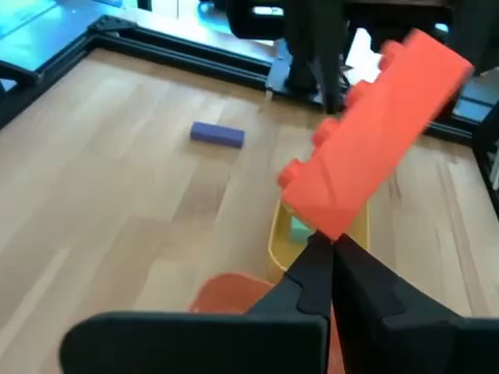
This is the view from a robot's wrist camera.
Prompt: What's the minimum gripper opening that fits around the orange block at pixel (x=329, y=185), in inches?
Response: 0.8

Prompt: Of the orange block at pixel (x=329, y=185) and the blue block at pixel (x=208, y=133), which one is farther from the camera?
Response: blue block

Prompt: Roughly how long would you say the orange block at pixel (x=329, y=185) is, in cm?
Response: 7.0

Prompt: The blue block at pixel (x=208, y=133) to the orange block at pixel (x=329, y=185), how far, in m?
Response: 0.424

